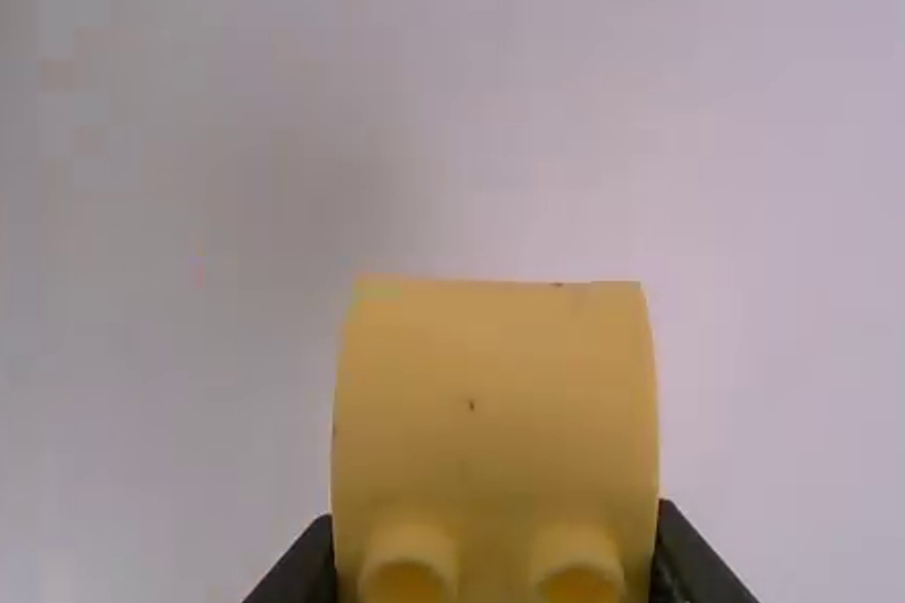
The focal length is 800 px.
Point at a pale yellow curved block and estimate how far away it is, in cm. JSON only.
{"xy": [497, 446], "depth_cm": 7.7}
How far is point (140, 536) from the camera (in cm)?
18.1
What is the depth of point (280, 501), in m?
0.19
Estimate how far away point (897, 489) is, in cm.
22.2
